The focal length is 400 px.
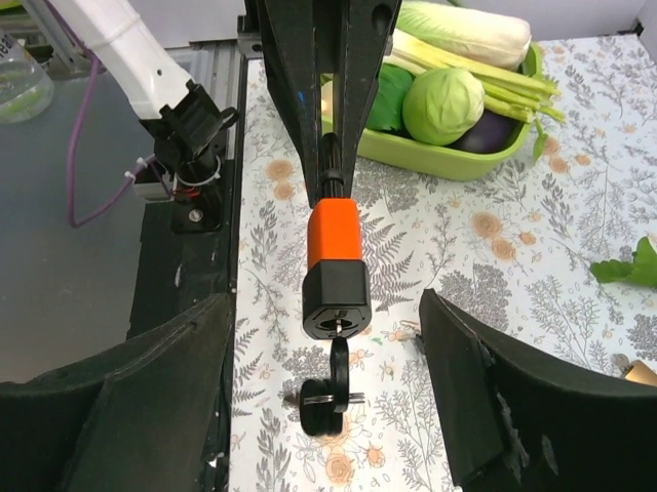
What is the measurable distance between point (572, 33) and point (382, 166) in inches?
20.18

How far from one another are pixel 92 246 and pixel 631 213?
0.74m

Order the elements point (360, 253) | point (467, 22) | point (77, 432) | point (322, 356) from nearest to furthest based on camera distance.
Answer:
1. point (77, 432)
2. point (360, 253)
3. point (322, 356)
4. point (467, 22)

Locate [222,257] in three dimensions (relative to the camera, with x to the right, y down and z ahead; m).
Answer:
(-0.141, 0.010, 0.536)

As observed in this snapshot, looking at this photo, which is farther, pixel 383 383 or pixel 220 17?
pixel 220 17

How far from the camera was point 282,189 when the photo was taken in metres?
0.58

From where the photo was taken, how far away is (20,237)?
22.14 inches

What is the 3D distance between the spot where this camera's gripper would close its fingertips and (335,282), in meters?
0.02

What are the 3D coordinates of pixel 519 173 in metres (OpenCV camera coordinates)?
(0.277, -0.112, 0.582)

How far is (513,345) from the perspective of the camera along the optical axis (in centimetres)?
9.4

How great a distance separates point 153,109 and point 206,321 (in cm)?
39.7

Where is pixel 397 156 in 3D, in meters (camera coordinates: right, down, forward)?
(0.094, -0.129, 0.551)

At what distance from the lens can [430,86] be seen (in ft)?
1.54

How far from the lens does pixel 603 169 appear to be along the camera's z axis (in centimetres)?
58.0

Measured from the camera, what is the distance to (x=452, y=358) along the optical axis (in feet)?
0.37

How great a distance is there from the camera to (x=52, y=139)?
650 millimetres

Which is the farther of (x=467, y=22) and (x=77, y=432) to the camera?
(x=467, y=22)

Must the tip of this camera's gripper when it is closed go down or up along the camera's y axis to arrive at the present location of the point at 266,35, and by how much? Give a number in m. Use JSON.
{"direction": "up", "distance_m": 0.118}

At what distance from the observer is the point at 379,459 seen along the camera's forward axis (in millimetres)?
415

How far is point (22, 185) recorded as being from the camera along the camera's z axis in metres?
0.61

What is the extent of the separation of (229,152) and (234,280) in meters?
0.22

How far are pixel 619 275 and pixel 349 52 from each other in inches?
19.37

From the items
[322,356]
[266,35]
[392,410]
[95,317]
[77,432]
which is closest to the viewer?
[77,432]

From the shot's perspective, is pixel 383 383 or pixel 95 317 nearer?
pixel 383 383

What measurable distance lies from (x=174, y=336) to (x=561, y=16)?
90.6 cm

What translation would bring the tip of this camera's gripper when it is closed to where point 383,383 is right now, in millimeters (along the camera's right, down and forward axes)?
(62, 130, 302)

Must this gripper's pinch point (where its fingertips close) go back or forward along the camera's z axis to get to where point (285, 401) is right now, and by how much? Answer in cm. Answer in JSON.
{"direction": "forward", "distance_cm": 29.7}
